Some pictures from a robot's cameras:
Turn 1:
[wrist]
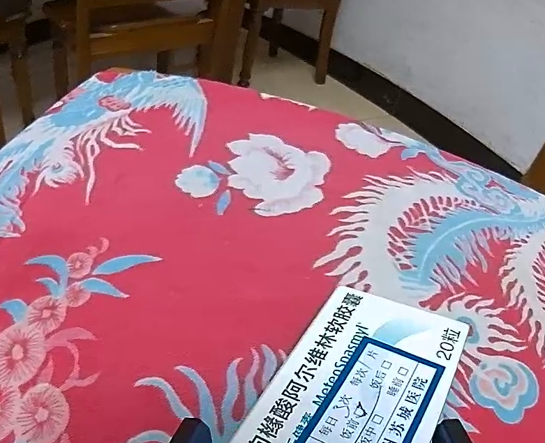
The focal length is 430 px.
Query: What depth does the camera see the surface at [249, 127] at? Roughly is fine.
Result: Around 27 cm
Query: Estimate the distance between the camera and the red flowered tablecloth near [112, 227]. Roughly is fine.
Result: Around 19 cm
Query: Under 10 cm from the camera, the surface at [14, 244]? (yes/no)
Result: No
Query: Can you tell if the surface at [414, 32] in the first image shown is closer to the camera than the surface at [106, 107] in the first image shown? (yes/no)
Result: No
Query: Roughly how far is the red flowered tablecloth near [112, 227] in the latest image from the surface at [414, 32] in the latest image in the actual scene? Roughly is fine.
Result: Around 160 cm
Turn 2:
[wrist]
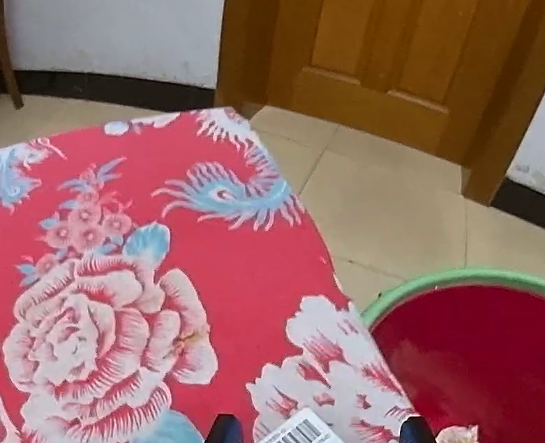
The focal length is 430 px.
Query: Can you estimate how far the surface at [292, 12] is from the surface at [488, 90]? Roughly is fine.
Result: Around 72 cm
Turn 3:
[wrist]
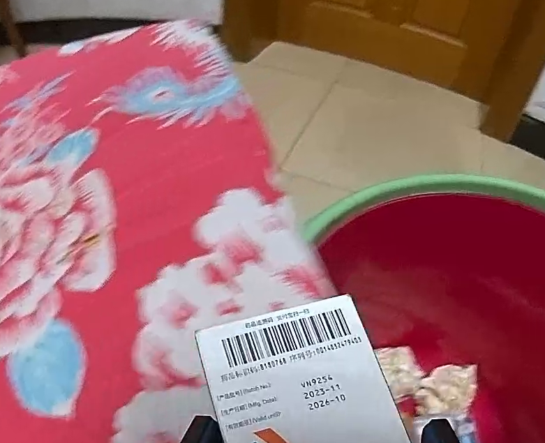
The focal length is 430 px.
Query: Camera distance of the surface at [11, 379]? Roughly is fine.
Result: Around 13 cm
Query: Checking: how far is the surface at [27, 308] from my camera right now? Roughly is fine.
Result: Around 16 cm
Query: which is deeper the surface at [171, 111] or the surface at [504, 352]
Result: The surface at [504, 352]
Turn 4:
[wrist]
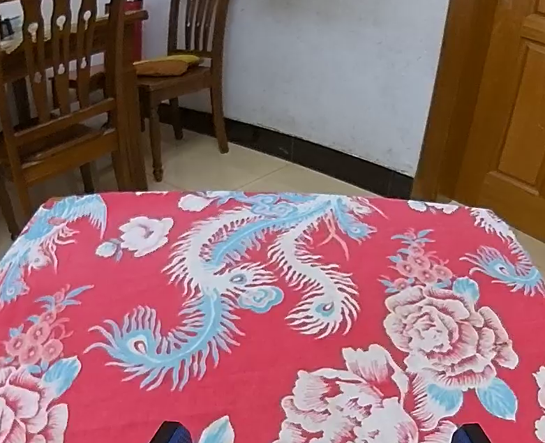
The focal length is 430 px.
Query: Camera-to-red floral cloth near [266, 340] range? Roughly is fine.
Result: Around 32 cm
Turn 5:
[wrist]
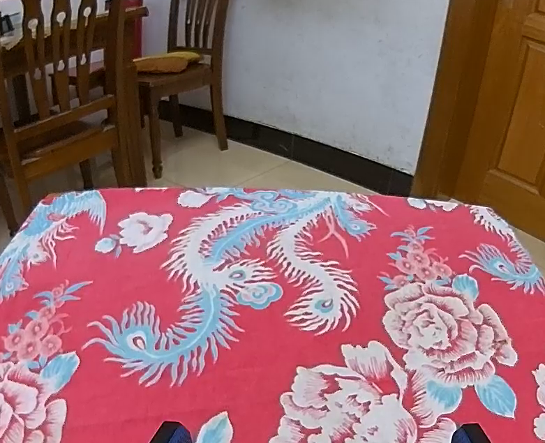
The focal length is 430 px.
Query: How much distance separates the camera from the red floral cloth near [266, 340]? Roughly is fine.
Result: Around 31 cm
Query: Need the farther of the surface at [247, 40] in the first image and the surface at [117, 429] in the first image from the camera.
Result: The surface at [247, 40] in the first image
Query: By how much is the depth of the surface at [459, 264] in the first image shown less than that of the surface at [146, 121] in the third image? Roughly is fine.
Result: 3 cm
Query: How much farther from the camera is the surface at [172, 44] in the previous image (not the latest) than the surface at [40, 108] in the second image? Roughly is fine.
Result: 39 cm
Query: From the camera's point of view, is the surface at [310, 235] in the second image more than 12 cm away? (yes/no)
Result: Yes
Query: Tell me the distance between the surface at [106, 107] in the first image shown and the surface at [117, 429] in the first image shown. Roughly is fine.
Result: Around 21 cm
